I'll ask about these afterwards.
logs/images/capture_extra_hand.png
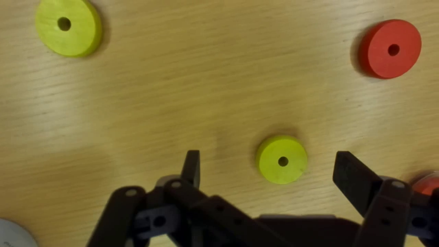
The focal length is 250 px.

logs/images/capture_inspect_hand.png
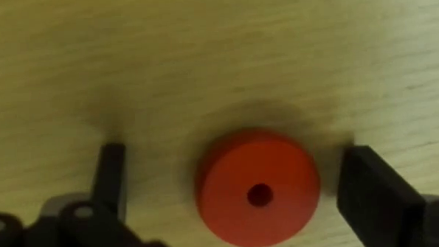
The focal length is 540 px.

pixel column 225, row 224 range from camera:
16.5 centimetres.
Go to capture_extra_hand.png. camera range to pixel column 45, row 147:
18.0 centimetres.
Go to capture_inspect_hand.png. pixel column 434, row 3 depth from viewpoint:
16.6 centimetres.
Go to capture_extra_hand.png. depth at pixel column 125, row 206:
9.8 centimetres.
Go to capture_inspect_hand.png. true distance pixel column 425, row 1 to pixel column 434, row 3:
0.3 centimetres.
